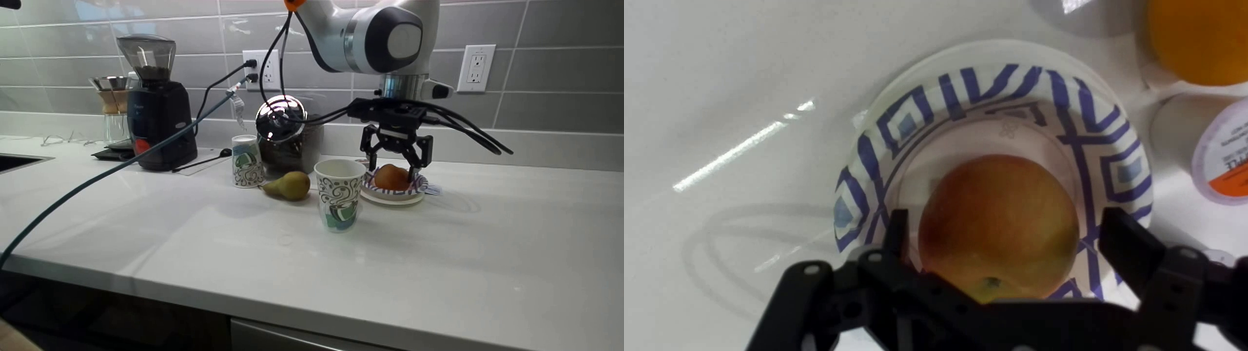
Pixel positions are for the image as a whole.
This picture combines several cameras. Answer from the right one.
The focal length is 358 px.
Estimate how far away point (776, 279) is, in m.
0.220
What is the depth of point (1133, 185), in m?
0.164
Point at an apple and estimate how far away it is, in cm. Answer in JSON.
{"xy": [997, 214], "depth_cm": 14.7}
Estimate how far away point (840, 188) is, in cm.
15.8
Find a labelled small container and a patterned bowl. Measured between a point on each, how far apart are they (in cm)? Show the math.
Labelled small container: at (1224, 151), depth ≈ 14.8 cm
Patterned bowl: at (916, 114), depth ≈ 14.4 cm
Gap in the image plane ≈ 12.8 cm
Depth gap = 14.8 - 14.4 = 0.4 cm
Total distance = √(gap in the image plane² + depth gap²) = √(12.8² + 0.4²) = 12.8 cm
